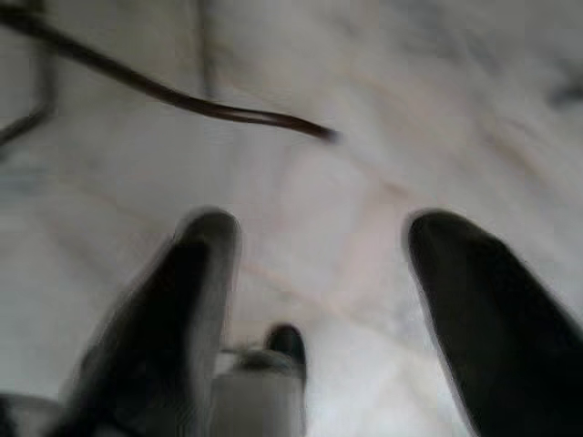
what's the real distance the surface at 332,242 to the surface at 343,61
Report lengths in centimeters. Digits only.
40.9
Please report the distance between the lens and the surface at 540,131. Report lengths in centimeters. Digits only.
77.0
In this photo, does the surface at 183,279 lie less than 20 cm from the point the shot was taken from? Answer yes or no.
Yes.
